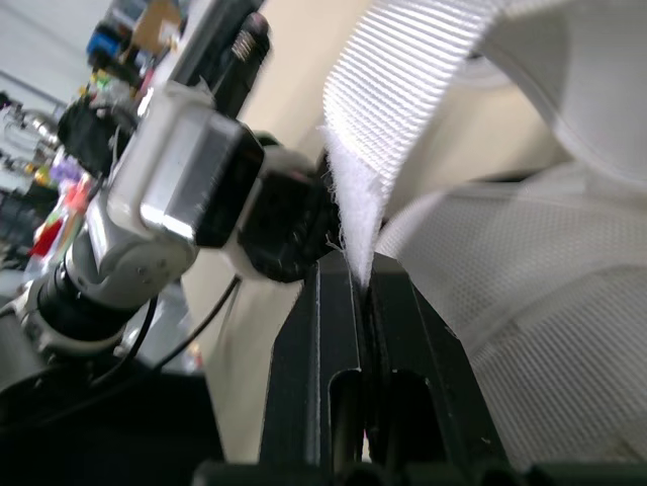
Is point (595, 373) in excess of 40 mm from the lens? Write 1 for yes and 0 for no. 1
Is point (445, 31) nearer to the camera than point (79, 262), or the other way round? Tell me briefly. Depth-wise, of point (79, 262) and point (445, 31), the nearer is point (445, 31).
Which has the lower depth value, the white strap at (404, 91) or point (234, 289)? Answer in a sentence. Between point (234, 289) and the white strap at (404, 91), the nearer to the camera turns out to be the white strap at (404, 91).
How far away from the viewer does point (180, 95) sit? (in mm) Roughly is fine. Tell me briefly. Point (180, 95) has a depth from the camera of 113 mm.
